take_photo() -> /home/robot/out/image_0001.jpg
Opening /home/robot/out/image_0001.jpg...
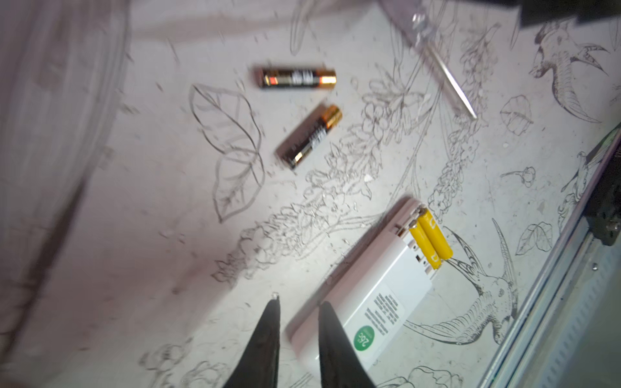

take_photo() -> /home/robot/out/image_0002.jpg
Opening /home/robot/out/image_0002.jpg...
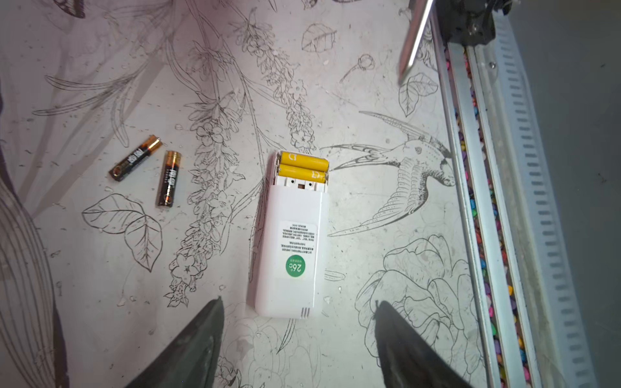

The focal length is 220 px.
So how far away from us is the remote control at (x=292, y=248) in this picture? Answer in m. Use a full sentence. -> The remote control at (x=292, y=248) appears at a camera distance of 0.176m.
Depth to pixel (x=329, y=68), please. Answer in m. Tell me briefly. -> Measured from the camera, pixel (x=329, y=68) is 0.238m away.
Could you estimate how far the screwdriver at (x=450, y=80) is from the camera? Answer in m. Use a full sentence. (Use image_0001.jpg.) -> The camera's distance to the screwdriver at (x=450, y=80) comes out to 0.165m.
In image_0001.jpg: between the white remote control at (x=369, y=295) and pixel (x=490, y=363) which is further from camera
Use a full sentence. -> Out of the white remote control at (x=369, y=295) and pixel (x=490, y=363), the one further from the camera is pixel (x=490, y=363).
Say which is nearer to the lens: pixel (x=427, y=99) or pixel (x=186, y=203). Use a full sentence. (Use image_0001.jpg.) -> Between pixel (x=427, y=99) and pixel (x=186, y=203), the lens is nearest to pixel (x=186, y=203).
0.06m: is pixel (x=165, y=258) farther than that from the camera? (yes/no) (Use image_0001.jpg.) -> Yes
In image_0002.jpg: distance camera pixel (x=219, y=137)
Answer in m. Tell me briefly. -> The depth at pixel (x=219, y=137) is 0.199m.
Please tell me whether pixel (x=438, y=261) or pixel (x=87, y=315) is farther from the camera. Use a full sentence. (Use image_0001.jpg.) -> As for pixel (x=438, y=261) and pixel (x=87, y=315), the farther away is pixel (x=438, y=261).
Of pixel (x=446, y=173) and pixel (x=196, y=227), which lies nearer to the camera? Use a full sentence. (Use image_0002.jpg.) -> In the comparison between pixel (x=446, y=173) and pixel (x=196, y=227), the closer to the camera is pixel (x=196, y=227).
